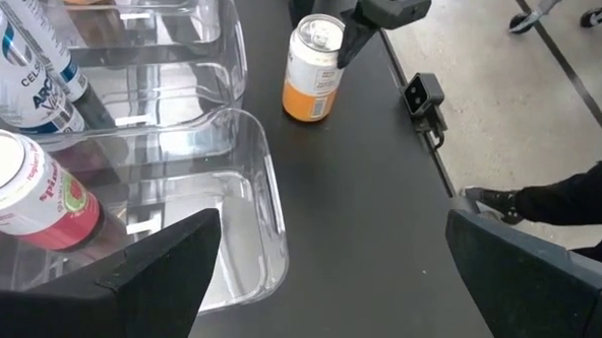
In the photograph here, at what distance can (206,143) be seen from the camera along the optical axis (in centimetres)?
35.4

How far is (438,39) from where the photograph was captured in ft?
6.088

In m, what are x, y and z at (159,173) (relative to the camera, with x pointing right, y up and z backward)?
(-0.157, -0.004, -0.368)

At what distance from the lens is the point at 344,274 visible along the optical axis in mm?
346

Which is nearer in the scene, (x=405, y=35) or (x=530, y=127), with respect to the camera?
(x=530, y=127)

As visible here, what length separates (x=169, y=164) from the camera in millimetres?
374

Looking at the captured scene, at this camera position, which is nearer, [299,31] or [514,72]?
[299,31]

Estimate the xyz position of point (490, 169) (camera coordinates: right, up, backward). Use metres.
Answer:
(0.874, 0.000, -1.490)

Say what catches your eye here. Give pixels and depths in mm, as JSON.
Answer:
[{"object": "pink can", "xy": [26, 195], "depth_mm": 234}, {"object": "orange soda can", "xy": [311, 69], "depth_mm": 345}]

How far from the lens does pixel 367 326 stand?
0.326m

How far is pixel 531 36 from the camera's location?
6.529ft

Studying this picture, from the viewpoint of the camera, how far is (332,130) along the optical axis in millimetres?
427

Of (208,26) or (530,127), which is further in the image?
(530,127)

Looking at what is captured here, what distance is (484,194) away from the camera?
1326 mm

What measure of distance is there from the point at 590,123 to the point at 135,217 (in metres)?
2.227

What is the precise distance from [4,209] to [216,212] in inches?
8.50

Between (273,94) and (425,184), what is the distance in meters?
0.228

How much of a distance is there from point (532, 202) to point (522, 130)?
70.3cm
